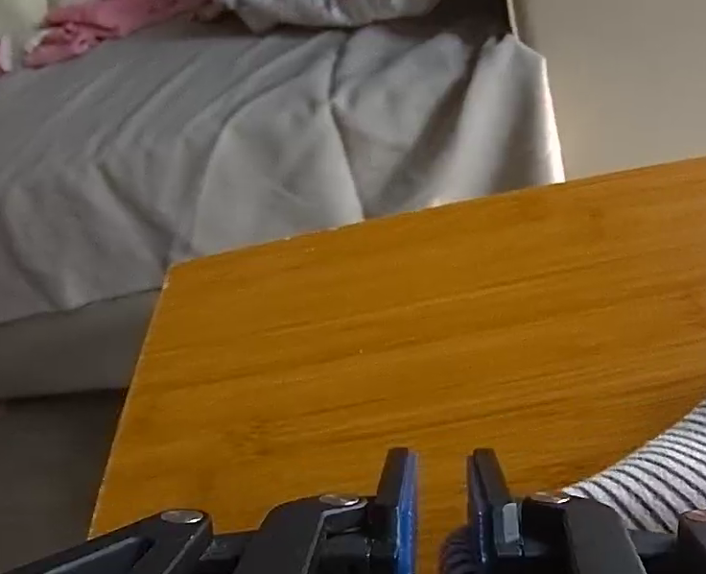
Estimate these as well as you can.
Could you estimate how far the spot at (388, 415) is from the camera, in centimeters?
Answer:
23.4 centimeters.
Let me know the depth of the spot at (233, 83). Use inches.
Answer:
30.0 inches.
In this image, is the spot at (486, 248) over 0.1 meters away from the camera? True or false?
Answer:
True.
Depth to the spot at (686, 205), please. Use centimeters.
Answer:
27.6 centimeters.
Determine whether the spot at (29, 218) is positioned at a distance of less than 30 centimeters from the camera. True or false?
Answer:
False.
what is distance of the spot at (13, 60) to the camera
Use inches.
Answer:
43.7 inches.
